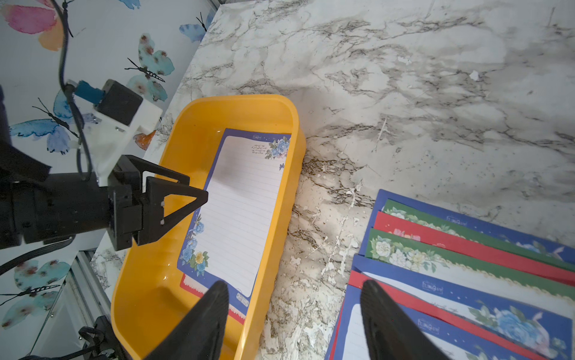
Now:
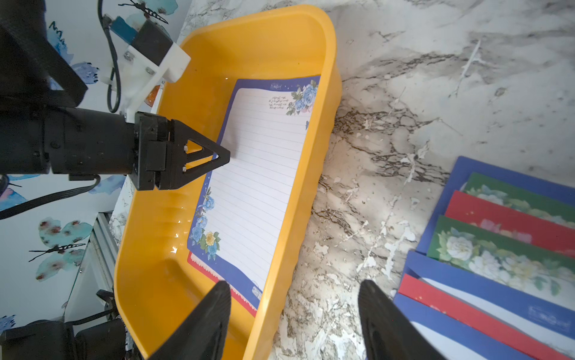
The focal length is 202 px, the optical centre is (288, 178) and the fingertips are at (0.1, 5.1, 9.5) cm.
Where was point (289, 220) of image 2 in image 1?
[271, 238]
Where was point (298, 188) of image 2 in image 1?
[277, 214]
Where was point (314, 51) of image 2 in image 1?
[285, 119]
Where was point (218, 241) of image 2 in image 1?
[207, 258]
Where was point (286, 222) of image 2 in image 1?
[268, 240]
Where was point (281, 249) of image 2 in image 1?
[265, 262]
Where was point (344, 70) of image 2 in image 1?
[307, 131]
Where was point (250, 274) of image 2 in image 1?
[237, 285]
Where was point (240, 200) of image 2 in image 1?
[228, 224]
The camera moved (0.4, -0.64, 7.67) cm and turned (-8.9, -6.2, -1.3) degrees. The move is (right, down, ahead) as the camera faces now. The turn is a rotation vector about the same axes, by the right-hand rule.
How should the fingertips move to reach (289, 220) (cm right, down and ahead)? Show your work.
Match in image 1: (271, 238)
Lens distortion: small, but non-square pixels can throw off triangulation
Estimated depth: about 14.9 cm
Right of the camera: about 0.1 cm
Down from the camera: about 2.9 cm
Offset = (right, down, depth) - fingertips = (0.1, 2.9, 14.9) - (0.1, 5.1, 9.5) = (0.0, -2.2, 5.4) cm
Between the fingers? no
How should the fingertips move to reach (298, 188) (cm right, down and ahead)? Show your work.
Match in image 1: (277, 214)
Lens distortion: small
With the camera's turn undone = (277, 214) rotated by (8.9, 6.2, 1.3) degrees = (298, 182)
Disparity in y = 182 - 188 = -6 px, too small to triangulate
Estimated depth: about 14.9 cm
Right of the camera = (x - centre x) * depth / focal length = (298 - 288) * 14.9 / 202 = 0.7 cm
Down from the camera = (y - centre y) * depth / focal length = (188 - 178) * 14.9 / 202 = 0.7 cm
Offset = (right, down, depth) - fingertips = (0.7, 0.7, 14.9) - (0.1, 5.1, 9.5) = (0.6, -4.4, 5.4) cm
Between the fingers? no
